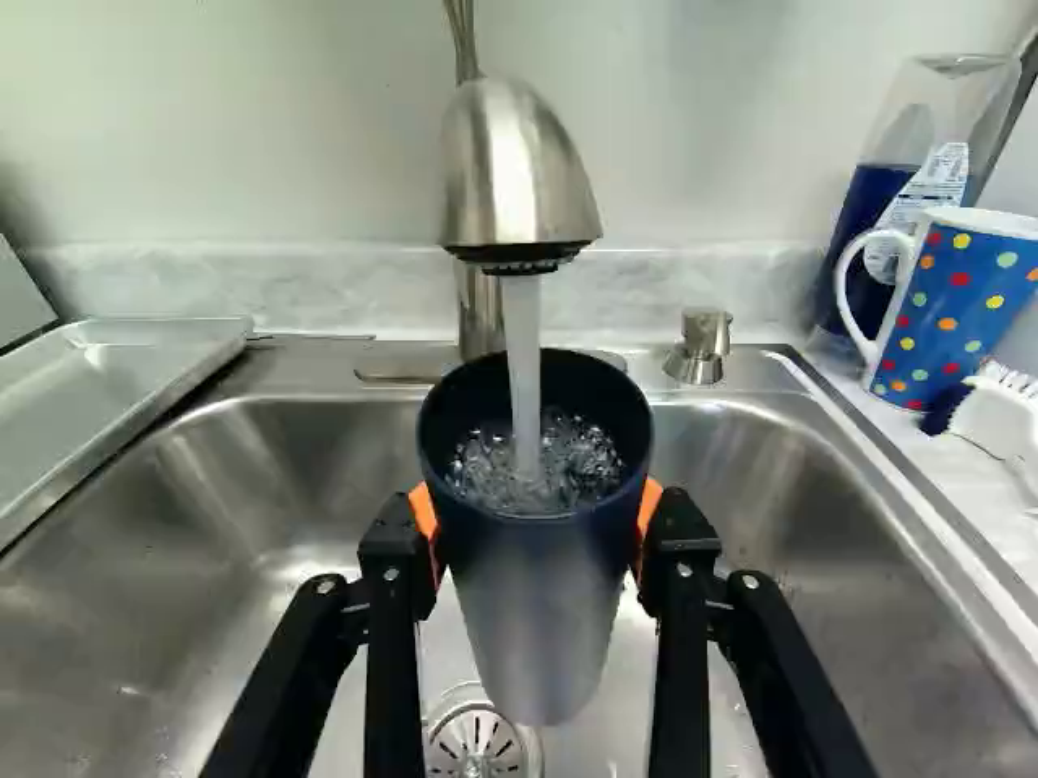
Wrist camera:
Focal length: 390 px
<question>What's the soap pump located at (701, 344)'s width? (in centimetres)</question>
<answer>Close to 4.2 cm.</answer>
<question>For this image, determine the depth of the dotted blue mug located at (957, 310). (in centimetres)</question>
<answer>Somewhere near 26.2 cm.</answer>
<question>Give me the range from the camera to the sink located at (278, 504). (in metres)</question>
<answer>Roughly 0.387 m.</answer>
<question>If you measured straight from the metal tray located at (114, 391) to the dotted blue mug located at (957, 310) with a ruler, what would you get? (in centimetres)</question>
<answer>I'd say 70.1 cm.</answer>
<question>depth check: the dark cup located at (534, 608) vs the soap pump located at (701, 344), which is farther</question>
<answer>Farther: the soap pump</answer>
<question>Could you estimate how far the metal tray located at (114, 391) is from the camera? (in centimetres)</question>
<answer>35.9 cm or so.</answer>
